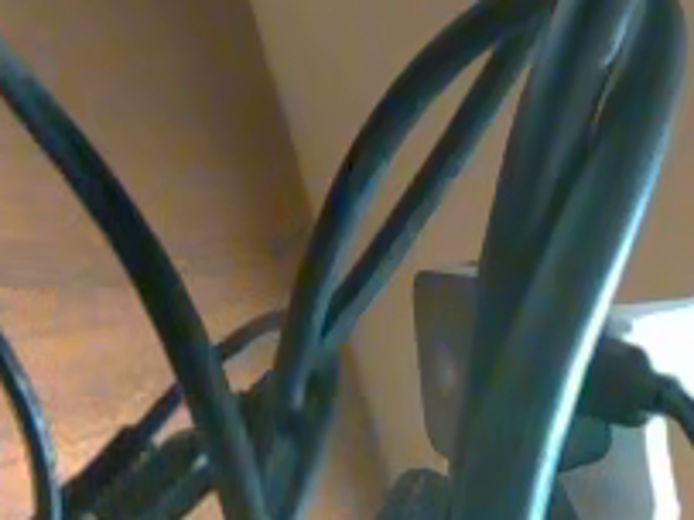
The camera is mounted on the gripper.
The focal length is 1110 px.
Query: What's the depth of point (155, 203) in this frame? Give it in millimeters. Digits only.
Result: 748
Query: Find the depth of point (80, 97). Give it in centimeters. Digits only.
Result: 71.0
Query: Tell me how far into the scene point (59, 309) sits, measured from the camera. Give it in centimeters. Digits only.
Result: 64.3
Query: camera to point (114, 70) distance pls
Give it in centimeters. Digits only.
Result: 75.1
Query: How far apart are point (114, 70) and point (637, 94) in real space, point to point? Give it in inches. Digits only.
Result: 27.6
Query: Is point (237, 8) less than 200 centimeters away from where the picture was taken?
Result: yes
